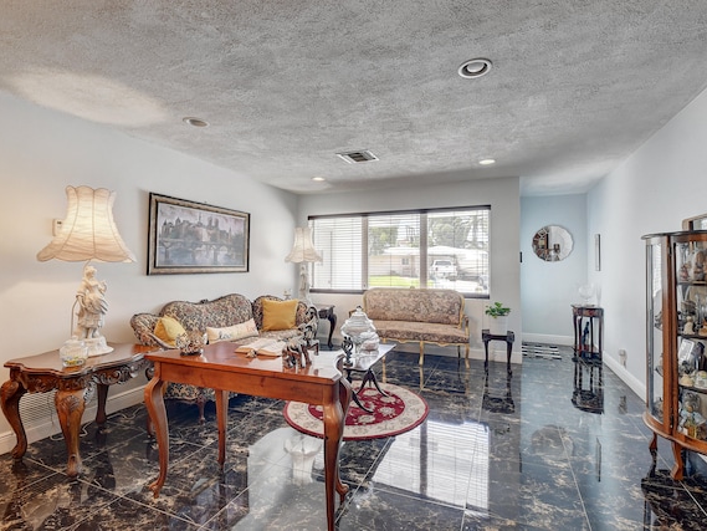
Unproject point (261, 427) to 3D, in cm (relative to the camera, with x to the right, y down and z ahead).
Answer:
(-77, 137, 300)

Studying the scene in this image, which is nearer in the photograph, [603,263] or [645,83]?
[645,83]

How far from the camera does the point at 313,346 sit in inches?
92.0

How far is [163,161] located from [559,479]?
178 inches

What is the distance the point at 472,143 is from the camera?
354 centimetres

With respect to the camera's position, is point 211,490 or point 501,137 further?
point 501,137

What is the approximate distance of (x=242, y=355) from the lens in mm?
2128

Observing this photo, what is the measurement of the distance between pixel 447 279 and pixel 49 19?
15.9 feet

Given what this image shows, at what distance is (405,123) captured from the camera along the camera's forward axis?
3060mm

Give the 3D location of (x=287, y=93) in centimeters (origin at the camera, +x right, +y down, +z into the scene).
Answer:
(-47, -125, 257)

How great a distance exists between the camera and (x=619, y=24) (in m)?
1.71

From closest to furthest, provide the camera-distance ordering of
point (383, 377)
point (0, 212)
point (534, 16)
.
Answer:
point (534, 16) → point (0, 212) → point (383, 377)

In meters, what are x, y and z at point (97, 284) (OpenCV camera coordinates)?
(-1.87, 0.14, 2.66)

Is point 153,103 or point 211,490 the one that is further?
point 153,103

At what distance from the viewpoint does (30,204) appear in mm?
2813

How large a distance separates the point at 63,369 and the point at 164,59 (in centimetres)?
206

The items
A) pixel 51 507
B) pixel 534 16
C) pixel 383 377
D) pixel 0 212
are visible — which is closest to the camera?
pixel 534 16

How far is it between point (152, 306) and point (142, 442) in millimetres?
1418

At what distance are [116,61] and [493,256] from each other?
182 inches

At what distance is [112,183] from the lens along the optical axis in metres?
3.39

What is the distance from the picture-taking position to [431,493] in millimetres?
2062

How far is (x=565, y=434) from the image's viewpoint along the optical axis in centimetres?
271

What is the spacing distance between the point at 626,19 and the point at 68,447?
4.06 meters
